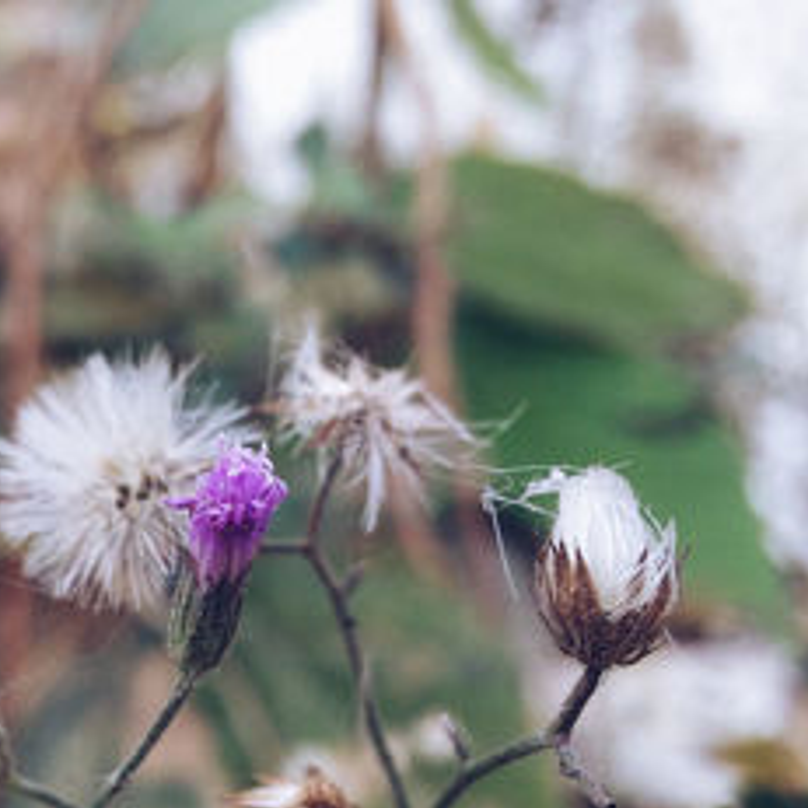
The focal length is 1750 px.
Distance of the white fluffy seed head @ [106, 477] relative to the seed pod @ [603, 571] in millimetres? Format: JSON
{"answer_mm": 31}
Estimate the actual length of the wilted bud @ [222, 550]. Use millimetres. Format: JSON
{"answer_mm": 12}
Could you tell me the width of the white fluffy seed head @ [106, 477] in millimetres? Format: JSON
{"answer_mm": 16}
